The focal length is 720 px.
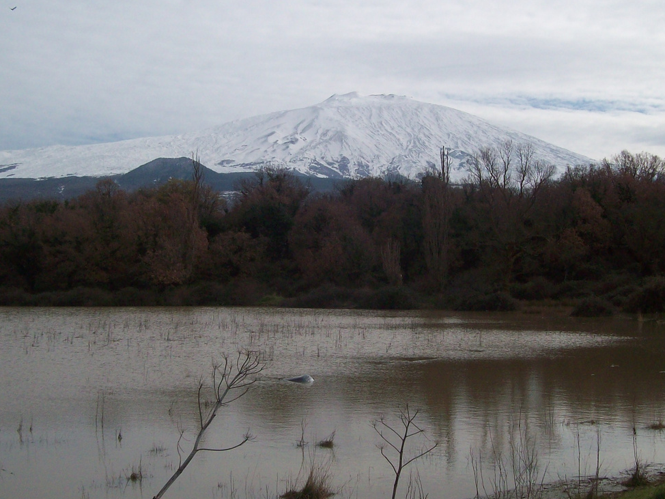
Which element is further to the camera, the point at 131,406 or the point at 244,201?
the point at 244,201

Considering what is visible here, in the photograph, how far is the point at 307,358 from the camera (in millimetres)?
17812

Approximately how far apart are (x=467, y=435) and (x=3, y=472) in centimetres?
562

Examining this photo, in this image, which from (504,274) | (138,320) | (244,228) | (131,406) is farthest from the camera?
(244,228)

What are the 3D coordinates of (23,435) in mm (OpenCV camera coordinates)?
(-4023, 2421, 9470)

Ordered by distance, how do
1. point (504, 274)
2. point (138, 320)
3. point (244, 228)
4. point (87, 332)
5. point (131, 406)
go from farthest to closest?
point (244, 228) > point (504, 274) > point (138, 320) > point (87, 332) > point (131, 406)

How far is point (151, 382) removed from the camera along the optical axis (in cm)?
1379

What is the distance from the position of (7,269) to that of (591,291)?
35.4m

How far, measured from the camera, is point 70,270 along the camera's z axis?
150ft

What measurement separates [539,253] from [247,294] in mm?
17886

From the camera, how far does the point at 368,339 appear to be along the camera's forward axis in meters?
22.8

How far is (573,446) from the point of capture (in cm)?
910

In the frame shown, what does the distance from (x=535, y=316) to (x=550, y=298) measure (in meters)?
6.05

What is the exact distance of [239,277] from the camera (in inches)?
1896

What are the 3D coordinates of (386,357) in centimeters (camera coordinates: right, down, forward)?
(135, 272, 1826)

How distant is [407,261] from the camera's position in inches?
1923

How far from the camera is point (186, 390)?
13.0m

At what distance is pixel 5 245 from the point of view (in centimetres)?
4607

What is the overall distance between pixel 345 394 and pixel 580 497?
7135mm

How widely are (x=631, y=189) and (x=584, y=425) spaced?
1504 inches

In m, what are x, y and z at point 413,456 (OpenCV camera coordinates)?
(0.97, 2.47, 8.69)

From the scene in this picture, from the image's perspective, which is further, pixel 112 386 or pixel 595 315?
pixel 595 315

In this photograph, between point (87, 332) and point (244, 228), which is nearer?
point (87, 332)
